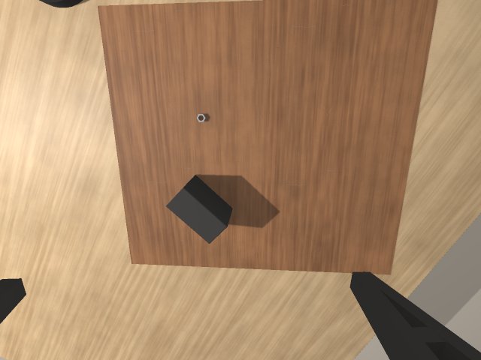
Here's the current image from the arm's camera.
Prompt: What do the fingertips have to move, sideways, up/down and forward/back, to reach the surface at (261, 43)? Use centimetres.
Response: 4.8 to the right, 9.9 up, 27.8 forward

Prompt: To get the nut at pixel (198, 118) straight ahead of the gripper, up or down in its camera view?
Response: up

Prompt: can u tell if the surface at (63, 37) is left or right of gripper
Response: left

Prompt: For the TCP to reach the surface at (326, 106), what translation is needed in the TCP frame? Use centimetres.
Response: 12.6 to the right, 3.0 up, 26.5 forward

Prompt: Please find the distance between the box at pixel (201, 209) and the gripper's fingertips. Use centimetres.
Response: 23.4

